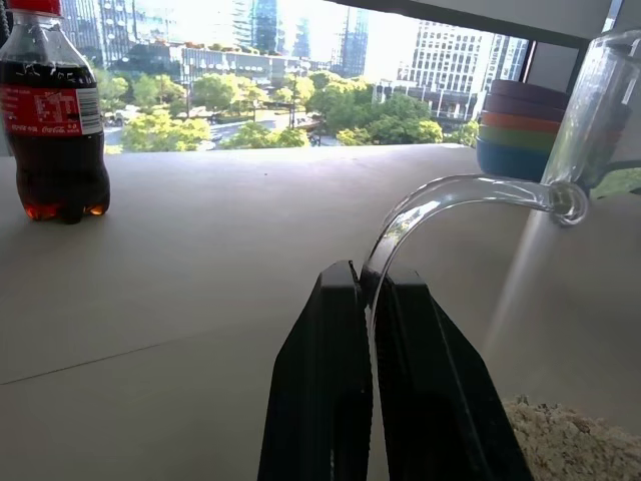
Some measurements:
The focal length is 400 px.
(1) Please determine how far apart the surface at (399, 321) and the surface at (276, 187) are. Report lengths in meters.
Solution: 0.348 metres
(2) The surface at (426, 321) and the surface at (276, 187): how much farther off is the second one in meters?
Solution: 0.336 metres
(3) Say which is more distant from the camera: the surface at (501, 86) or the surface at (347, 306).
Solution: The surface at (501, 86)
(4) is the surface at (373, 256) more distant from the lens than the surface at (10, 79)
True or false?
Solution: False
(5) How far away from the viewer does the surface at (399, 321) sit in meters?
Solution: 0.072 metres
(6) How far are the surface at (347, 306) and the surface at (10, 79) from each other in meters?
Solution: 0.283 metres
